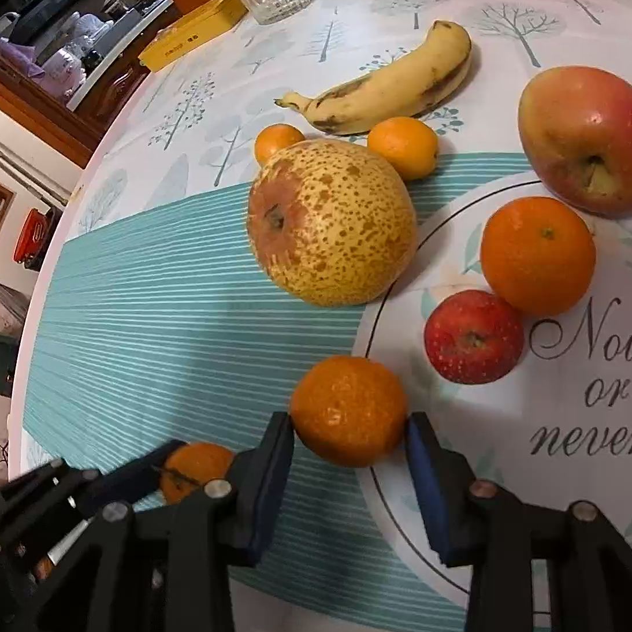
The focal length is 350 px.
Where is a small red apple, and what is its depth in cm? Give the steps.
Pixel: (473, 335)
Edge pixels: (474, 289), (474, 385)
Span in pixels = 385 - 289 = 96 px
Actual span ≈ 3.3 cm
Distance = focal length * actual span / span in pixels = 350 * 3.3 / 96 = 12.0 cm
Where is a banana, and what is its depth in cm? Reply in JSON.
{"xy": [394, 84], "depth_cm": 15.7}
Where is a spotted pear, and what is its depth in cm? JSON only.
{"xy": [331, 222], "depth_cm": 11.0}
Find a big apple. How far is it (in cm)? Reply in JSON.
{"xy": [591, 140], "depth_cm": 9.0}
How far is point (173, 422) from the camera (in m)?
0.180
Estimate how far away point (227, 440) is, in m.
0.164
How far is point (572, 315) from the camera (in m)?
0.123
